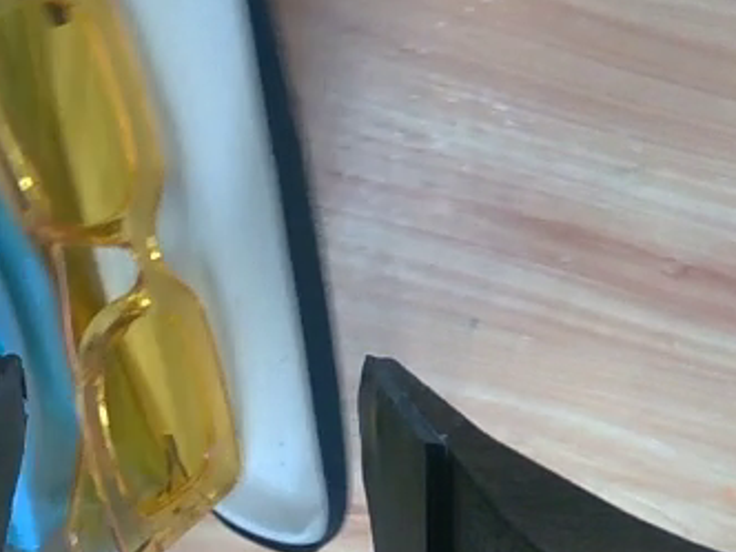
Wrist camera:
Estimate how far from the lens the amber sunglasses @ (105, 240) is.
Approximately 21.1 cm.
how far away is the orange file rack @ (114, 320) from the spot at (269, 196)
Not visible.
Any open black case in view? Write 1 for yes and 0 for no.
1
Has the spot at (49, 123) got more than 50 cm of space between it and the camera? Write 1 for yes and 0 for no.
0
